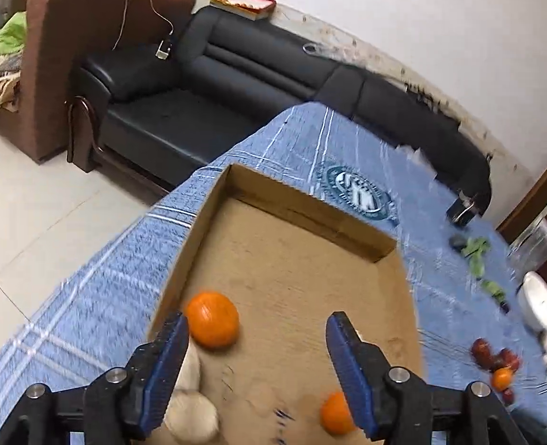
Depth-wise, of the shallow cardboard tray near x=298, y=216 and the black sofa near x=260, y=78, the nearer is the shallow cardboard tray.
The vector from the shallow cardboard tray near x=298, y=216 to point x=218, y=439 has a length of 213 mm.
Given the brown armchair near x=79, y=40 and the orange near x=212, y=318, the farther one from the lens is the brown armchair.
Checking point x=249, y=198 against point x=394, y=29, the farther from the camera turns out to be point x=394, y=29.
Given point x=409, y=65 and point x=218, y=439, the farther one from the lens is point x=409, y=65.
